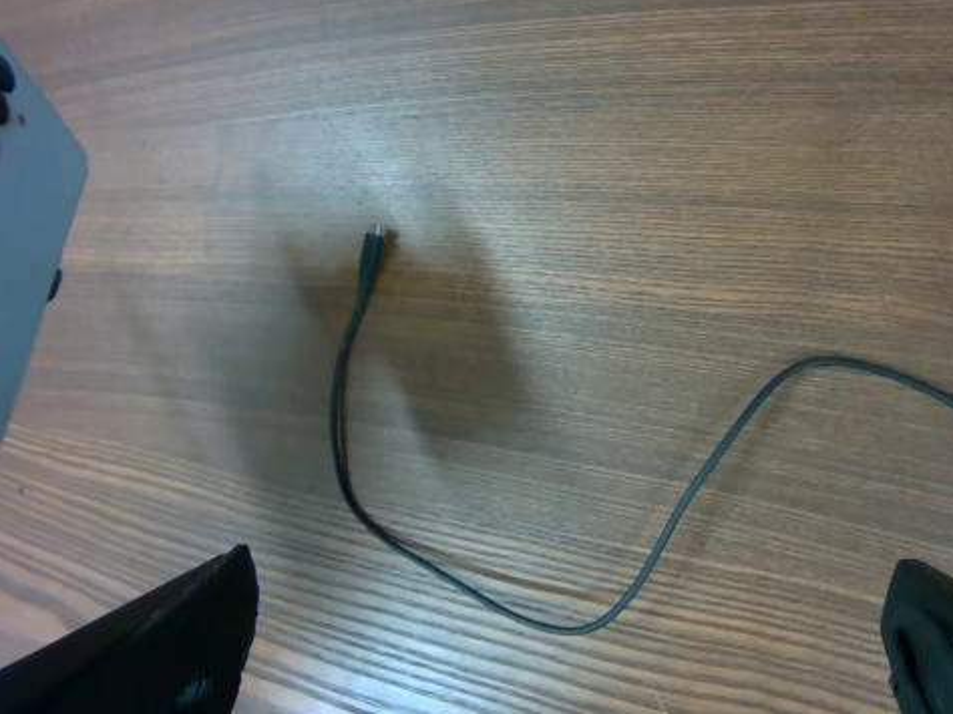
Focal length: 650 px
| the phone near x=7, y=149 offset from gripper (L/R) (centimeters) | 21.3 left |
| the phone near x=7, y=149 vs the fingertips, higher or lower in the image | higher |
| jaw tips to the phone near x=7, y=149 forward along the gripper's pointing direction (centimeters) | 17.9 |
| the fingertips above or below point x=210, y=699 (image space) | above |
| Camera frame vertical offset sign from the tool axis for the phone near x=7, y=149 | up |
